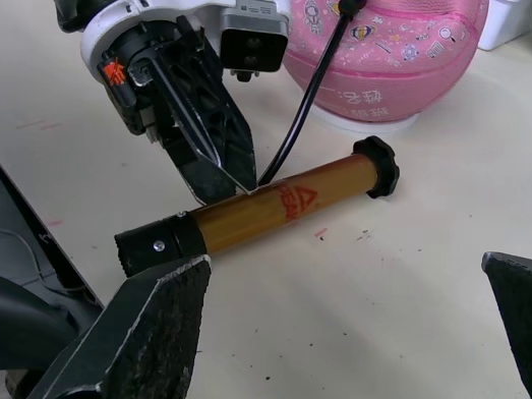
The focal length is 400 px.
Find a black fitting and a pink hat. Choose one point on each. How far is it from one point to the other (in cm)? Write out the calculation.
Black fitting: pixel (380, 153), depth ~ 28.1 cm
Pink hat: pixel (405, 51), depth ~ 27.2 cm
Difference across the image ~ 7.0 cm
Depth difference = 28.1 - 27.2 = 0.9 cm
Total distance = sqrt(difference across the image**2 + depth difference**2) = sqrt(7.0**2 + 0.9**2) = 7.1 cm
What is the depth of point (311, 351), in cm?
22.0
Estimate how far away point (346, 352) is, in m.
0.222
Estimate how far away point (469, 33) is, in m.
0.275
